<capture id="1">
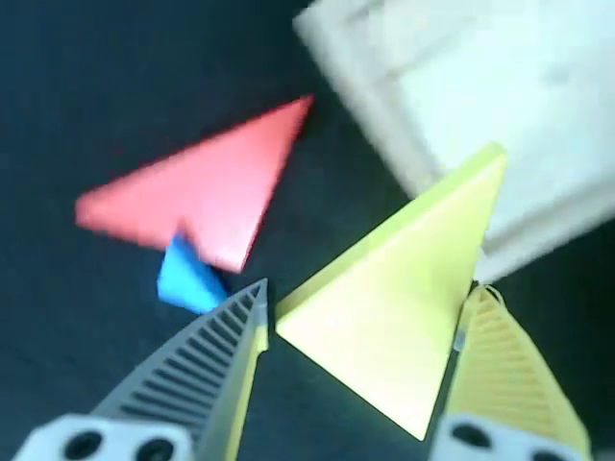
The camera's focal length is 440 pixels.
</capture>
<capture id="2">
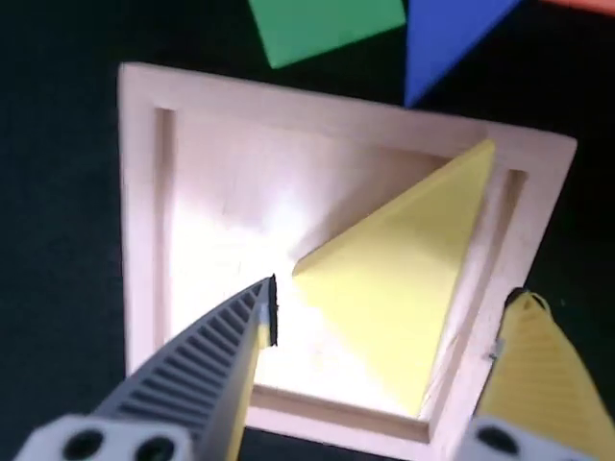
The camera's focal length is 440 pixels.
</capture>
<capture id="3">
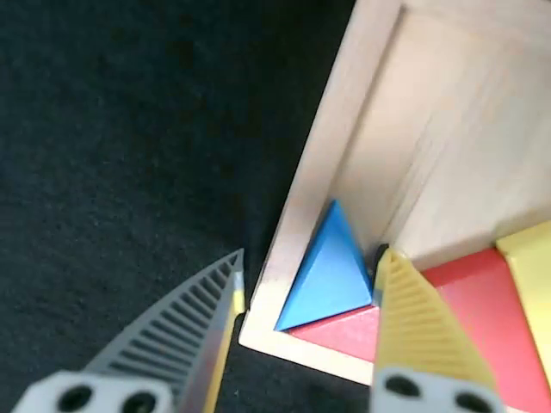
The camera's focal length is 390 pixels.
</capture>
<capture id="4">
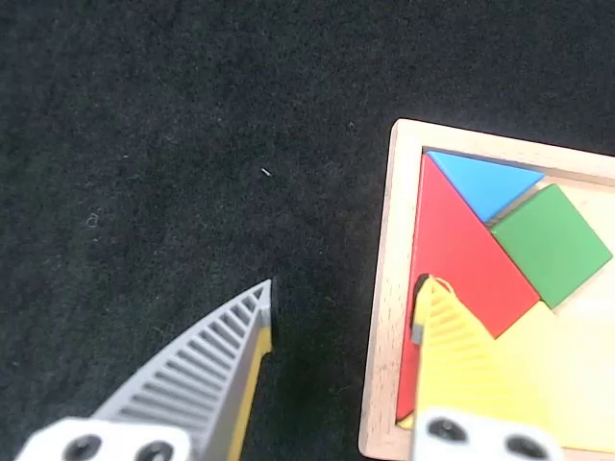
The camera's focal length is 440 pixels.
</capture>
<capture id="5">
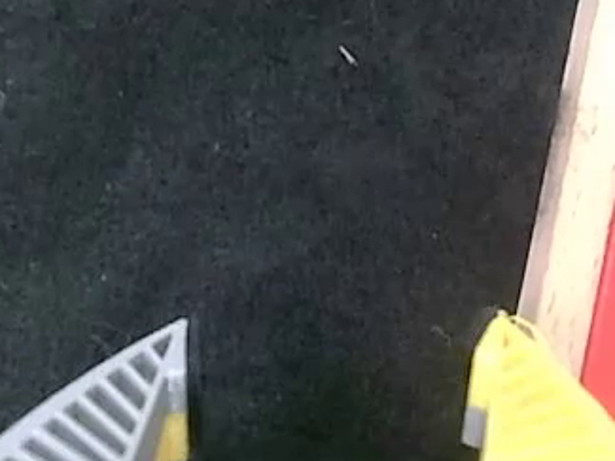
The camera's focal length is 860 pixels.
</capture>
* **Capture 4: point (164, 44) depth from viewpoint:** 17.4 cm.
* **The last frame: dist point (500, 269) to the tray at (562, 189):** 1.8 cm.
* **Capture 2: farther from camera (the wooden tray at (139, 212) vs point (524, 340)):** The wooden tray at (139, 212).
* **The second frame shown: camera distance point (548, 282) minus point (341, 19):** 2.9 cm.
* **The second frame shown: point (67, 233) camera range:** 15.0 cm.
